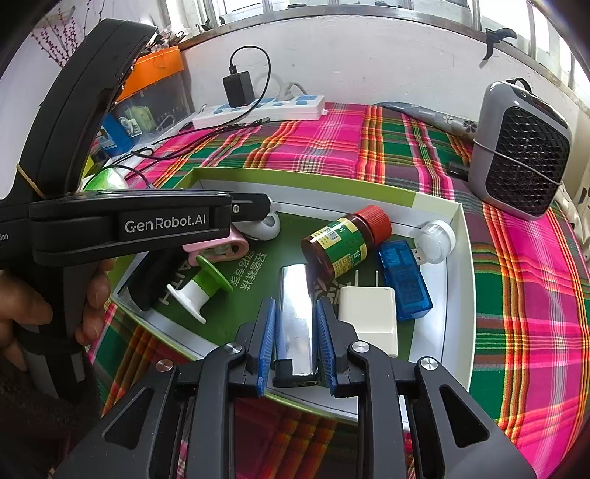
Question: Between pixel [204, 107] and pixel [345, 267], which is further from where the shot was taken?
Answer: pixel [204, 107]

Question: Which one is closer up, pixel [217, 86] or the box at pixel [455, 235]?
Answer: the box at pixel [455, 235]

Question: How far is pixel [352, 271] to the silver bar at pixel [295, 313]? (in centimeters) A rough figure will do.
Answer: about 5 centimeters

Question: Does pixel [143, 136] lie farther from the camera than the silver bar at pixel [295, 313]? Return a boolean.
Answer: true

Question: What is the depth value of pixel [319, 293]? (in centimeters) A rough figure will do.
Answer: about 14 centimeters

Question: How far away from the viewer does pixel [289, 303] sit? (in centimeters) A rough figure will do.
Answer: about 12 centimeters

